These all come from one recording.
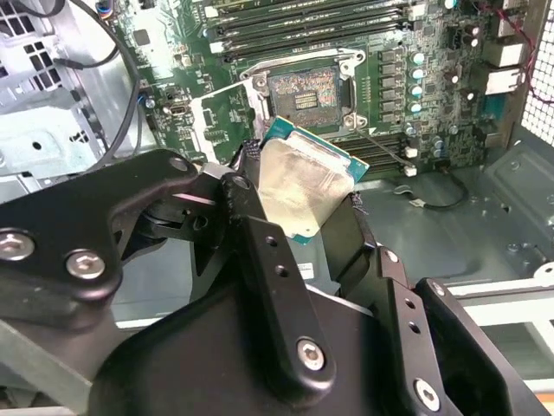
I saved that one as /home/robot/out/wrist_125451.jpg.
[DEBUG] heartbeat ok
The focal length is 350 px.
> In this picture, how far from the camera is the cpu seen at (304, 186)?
0.145 m
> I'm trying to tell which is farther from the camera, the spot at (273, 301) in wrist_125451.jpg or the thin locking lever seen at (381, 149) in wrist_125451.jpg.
The thin locking lever seen at (381, 149) in wrist_125451.jpg
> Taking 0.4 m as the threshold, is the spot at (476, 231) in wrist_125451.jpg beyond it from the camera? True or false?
False
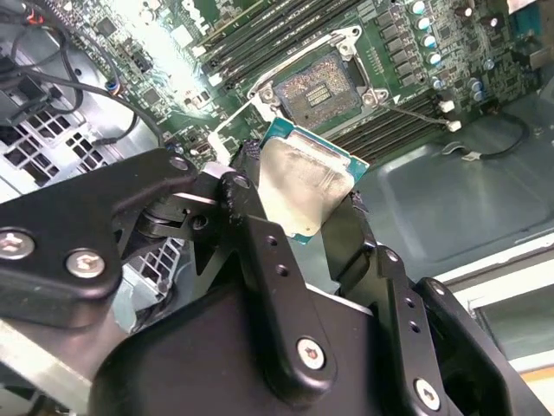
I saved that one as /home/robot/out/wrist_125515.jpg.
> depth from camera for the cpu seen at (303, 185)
0.146 m
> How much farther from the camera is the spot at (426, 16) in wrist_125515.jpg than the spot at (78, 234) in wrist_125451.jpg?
0.187 m
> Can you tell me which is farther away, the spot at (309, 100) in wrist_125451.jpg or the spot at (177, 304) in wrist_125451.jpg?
The spot at (309, 100) in wrist_125451.jpg
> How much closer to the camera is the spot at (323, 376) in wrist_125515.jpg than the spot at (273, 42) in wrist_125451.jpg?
0.208 m
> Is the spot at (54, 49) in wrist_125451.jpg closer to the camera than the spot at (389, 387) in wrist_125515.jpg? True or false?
False
